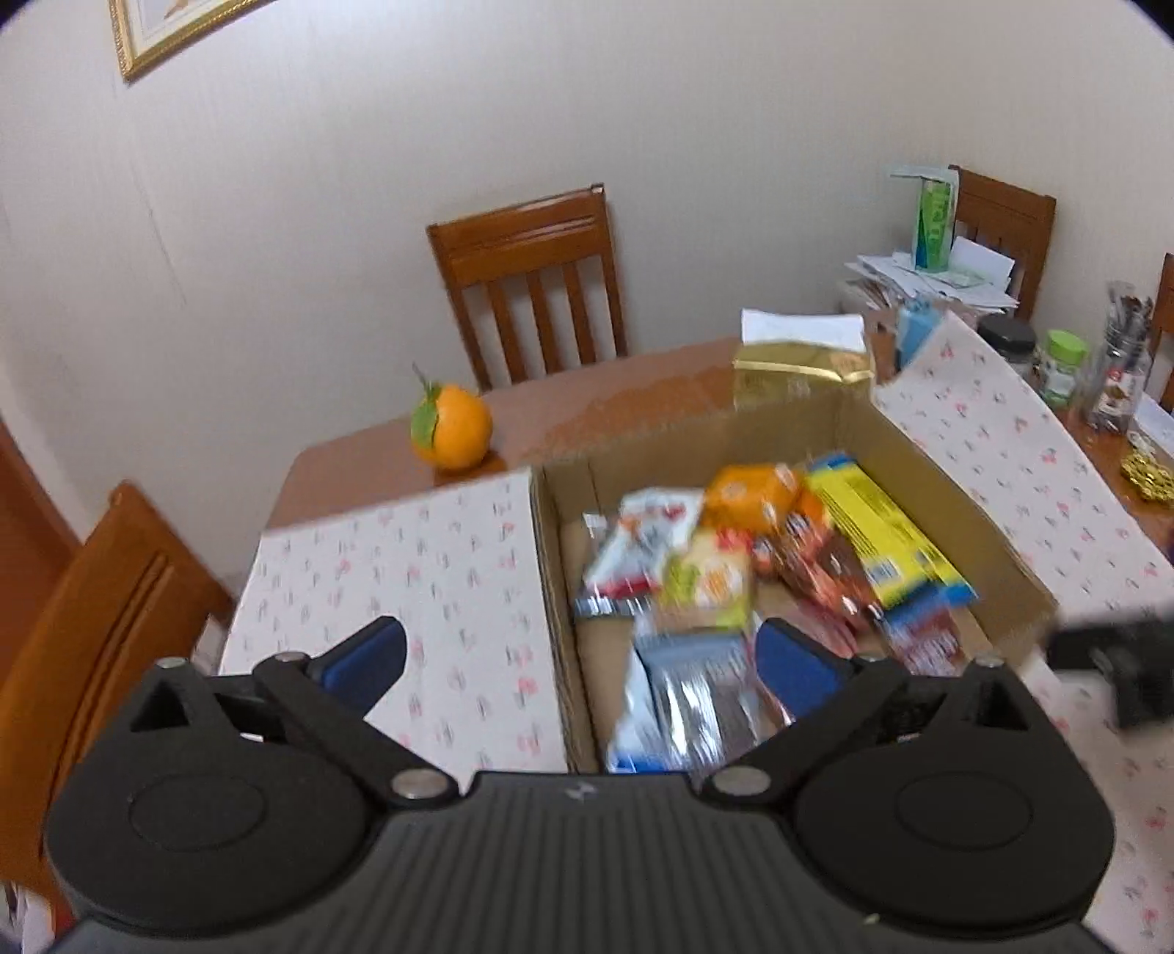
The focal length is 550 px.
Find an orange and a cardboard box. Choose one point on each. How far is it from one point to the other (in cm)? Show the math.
Orange: at (450, 422), depth ≈ 48.4 cm
Cardboard box: at (1012, 610), depth ≈ 22.8 cm
Difference across the image ≈ 38.1 cm
Depth difference = 48.4 - 22.8 = 25.6 cm
Straight-line distance = √(difference across the image² + depth difference²) = √(38.1² + 25.6²) = 45.9 cm
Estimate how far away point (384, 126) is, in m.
0.913
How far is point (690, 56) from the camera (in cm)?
90.2
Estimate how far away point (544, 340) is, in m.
1.193
